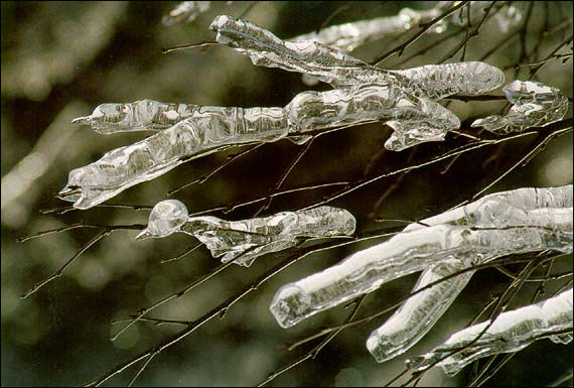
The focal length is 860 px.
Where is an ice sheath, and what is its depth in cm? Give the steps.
Location: (241, 132)
Edge pixels: (72, 171), (449, 111)
Span in the image = √((449 − 72)² + (171 − 111)²) = 382 px
Real span ≈ 20.0 cm
Depth = focal length × real span / span in the image = 860 × 20.0 / 382 = 45.0 cm
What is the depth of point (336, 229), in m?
0.485
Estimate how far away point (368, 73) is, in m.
0.456
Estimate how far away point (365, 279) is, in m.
0.427
